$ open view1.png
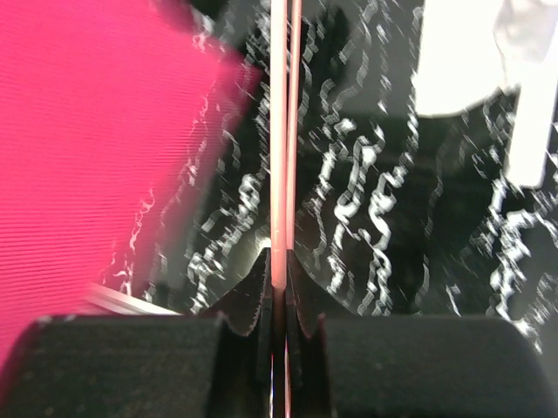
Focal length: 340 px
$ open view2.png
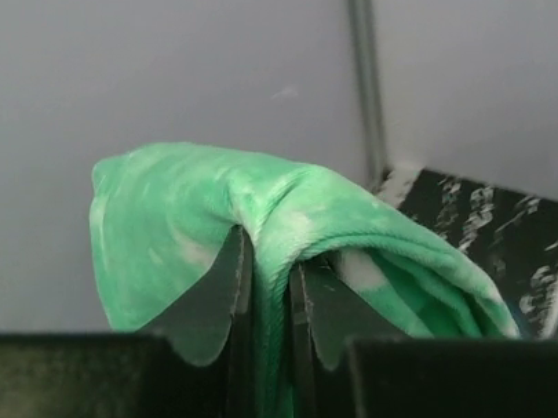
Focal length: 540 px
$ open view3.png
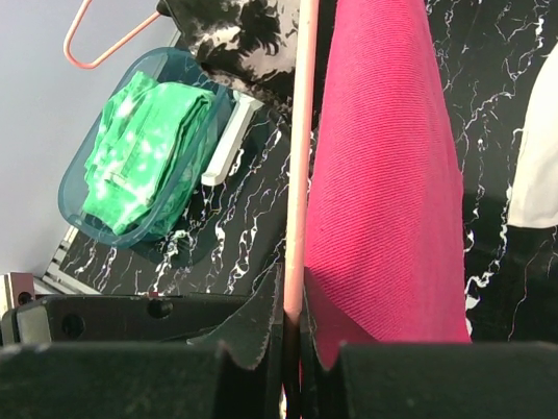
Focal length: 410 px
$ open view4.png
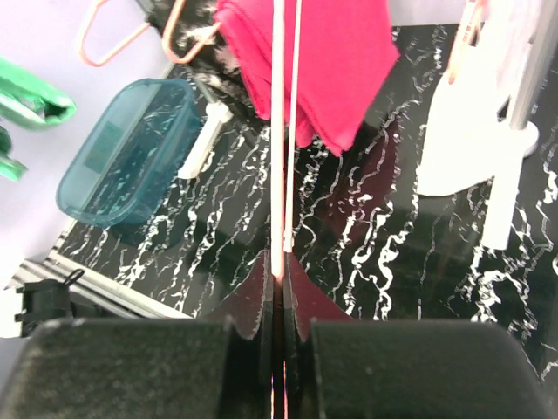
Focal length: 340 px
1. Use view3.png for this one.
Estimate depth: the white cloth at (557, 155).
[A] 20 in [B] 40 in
[A]
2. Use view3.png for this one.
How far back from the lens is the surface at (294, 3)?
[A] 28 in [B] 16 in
[B]
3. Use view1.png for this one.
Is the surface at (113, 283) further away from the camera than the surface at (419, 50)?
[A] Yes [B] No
[A]
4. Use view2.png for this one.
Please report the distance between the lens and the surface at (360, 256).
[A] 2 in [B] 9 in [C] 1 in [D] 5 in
[D]
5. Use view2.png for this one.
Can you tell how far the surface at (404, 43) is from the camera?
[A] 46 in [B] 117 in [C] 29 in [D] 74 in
[C]
